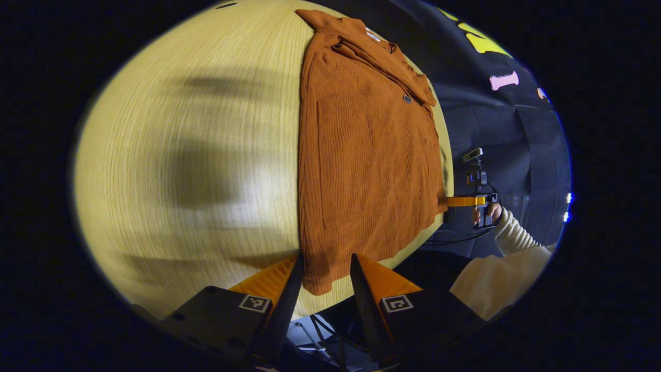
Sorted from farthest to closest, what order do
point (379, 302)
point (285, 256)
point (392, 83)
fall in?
point (392, 83)
point (285, 256)
point (379, 302)

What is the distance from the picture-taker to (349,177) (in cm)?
17.0

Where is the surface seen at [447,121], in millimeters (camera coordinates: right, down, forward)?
(799, -508, 859)

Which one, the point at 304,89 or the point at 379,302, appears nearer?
the point at 379,302

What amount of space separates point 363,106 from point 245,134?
15.4 cm

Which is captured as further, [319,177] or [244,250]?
[319,177]

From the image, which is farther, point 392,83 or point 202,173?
point 392,83

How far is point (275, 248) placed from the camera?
0.130m

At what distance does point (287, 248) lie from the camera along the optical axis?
13.7cm

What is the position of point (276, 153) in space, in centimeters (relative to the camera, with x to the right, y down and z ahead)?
(-4.6, -3.2, 13.6)

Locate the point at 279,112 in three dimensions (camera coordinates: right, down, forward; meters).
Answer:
(-0.047, -0.078, 0.137)

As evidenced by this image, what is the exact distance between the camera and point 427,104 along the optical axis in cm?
34.4

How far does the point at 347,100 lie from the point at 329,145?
0.267 feet

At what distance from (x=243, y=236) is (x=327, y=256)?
0.084m

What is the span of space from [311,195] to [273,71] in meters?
0.153

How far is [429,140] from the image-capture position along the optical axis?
34.2 cm

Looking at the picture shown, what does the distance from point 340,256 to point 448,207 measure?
18.86 inches

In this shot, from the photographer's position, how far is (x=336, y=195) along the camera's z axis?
159 mm

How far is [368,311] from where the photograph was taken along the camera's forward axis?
2.50 inches

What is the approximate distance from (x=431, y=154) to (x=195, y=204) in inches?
17.06

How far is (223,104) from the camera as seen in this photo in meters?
0.102

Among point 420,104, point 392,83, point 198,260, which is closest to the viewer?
point 198,260

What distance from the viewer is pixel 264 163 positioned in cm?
12.9
